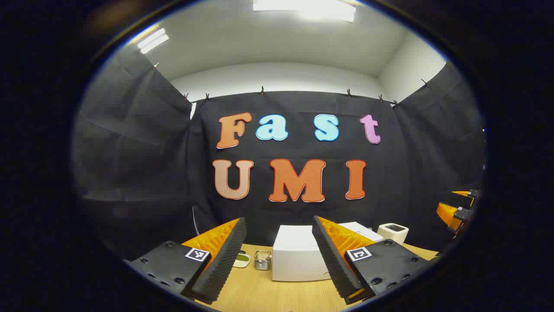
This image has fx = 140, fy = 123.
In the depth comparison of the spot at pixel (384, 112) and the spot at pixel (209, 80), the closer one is the spot at pixel (384, 112).
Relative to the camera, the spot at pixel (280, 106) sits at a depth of 1118 mm.
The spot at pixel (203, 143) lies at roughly 1100 mm from the camera.
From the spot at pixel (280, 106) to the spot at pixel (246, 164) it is 625 mm.
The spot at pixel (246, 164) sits 990 mm from the camera.
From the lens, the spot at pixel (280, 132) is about 1029 mm away.
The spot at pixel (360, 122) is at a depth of 993 mm.
